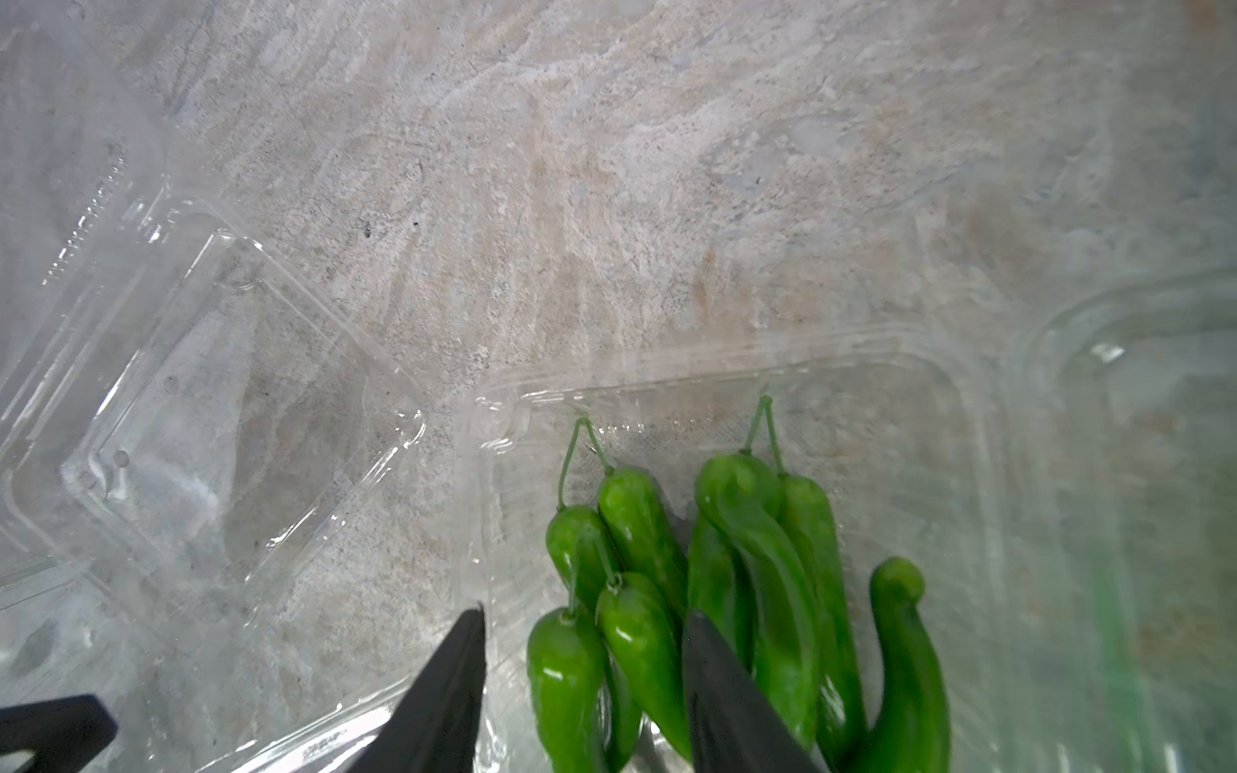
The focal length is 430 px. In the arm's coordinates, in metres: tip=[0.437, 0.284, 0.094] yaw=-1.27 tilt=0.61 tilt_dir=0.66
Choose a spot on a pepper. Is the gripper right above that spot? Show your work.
Pepper: at (908, 739)
Where the gripper would land: (625, 584)
Error right in the picture ~ 0.072 m
Error up in the picture ~ -0.031 m
Picture right, in the arm's axes = (cos(yaw), sin(yaw)) = (cos(-1.27), sin(-1.27)) = (0.296, -0.955)
Picture up, in the arm's axes = (-sin(yaw), cos(yaw)) = (0.955, 0.296)
Move = error right * picture right + error up * picture up = 0.072 * (0.296, -0.955) + (-0.031) * (0.955, 0.296) = (-0.008, -0.078) m
New position = tip + move = (0.437, 0.284) + (-0.008, -0.078) = (0.429, 0.206) m
Distance to move = sqrt((-0.008)**2 + (-0.078)**2) = 0.078 m
Lined up (within 0.02 m)? 0.078 >= 0.02, so no
